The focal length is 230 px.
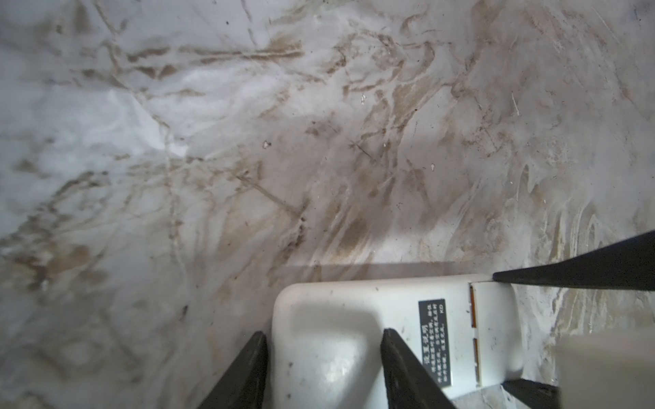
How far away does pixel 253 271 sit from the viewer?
10.2cm

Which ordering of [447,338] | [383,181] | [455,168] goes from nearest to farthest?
[447,338] → [383,181] → [455,168]

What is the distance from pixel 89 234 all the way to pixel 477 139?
22.0 centimetres

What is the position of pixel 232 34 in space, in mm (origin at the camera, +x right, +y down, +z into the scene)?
(-44, -82, 112)

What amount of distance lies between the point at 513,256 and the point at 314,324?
0.157 metres

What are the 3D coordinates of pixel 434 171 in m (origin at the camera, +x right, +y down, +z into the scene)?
(0.071, -0.025, 0.146)

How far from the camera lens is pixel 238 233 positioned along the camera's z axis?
0.333 ft

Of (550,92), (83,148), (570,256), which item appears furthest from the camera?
(550,92)

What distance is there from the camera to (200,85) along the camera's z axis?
0.340 ft

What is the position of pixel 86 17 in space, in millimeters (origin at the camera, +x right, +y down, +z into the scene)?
(-94, -74, 92)

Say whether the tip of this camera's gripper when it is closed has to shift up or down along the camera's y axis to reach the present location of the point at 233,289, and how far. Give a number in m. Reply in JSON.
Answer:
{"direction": "up", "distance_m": 0.021}

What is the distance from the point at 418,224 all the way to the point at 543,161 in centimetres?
14.4

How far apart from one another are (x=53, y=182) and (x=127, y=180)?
22 millimetres

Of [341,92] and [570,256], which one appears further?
[570,256]

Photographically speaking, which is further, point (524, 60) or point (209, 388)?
point (524, 60)

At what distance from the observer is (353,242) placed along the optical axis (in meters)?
0.120

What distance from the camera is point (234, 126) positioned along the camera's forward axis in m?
0.107

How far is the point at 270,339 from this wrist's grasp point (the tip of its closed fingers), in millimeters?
23

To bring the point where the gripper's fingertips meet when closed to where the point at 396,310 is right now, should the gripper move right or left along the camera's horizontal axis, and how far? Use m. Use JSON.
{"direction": "right", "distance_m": 0.034}

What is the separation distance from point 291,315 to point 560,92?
0.300 meters

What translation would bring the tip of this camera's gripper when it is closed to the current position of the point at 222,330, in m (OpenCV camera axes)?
(-0.040, -0.006, 0.001)

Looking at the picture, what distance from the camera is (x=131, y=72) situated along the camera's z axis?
0.312ft

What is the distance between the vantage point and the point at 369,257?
12.2 centimetres

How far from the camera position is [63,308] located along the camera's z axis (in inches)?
3.11

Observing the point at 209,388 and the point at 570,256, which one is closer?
the point at 209,388

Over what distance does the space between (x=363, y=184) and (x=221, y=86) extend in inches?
3.27

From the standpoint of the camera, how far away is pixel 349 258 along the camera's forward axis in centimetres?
11.8
